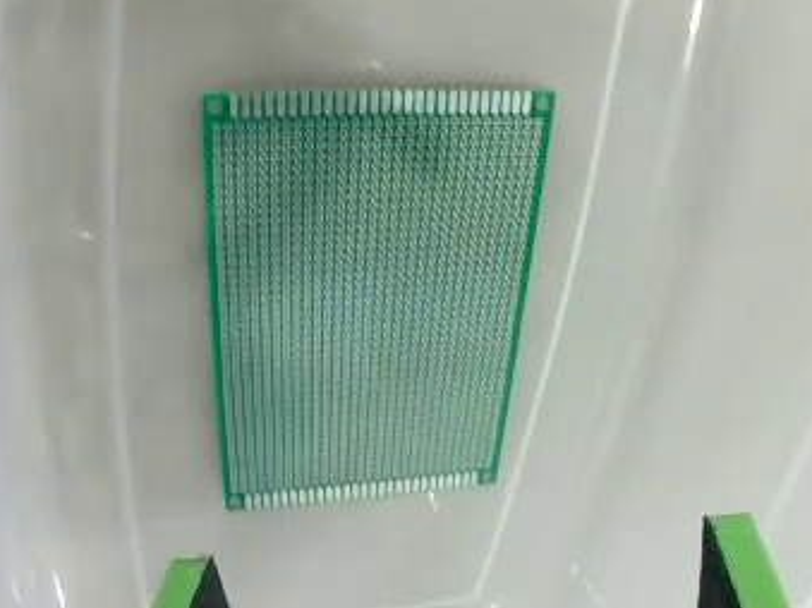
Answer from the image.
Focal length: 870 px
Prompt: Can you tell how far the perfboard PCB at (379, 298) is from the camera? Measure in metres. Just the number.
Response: 0.219

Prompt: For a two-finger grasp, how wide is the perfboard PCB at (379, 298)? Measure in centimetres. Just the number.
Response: 8.1

